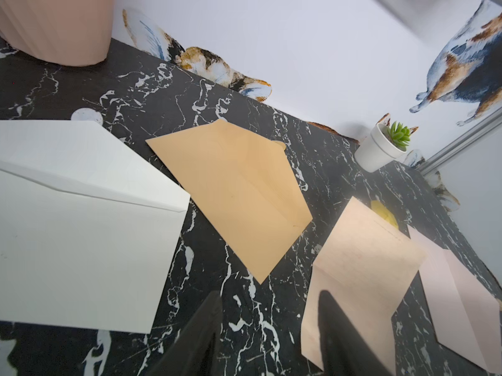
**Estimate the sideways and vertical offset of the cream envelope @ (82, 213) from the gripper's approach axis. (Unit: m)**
0.170 metres to the left, 0.020 metres down

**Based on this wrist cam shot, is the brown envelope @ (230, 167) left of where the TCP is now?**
yes

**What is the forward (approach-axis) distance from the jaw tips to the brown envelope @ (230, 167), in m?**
0.221 metres

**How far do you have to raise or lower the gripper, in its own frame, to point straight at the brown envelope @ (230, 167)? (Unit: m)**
0.032 metres down

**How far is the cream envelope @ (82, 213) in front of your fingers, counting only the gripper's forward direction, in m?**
0.095 metres

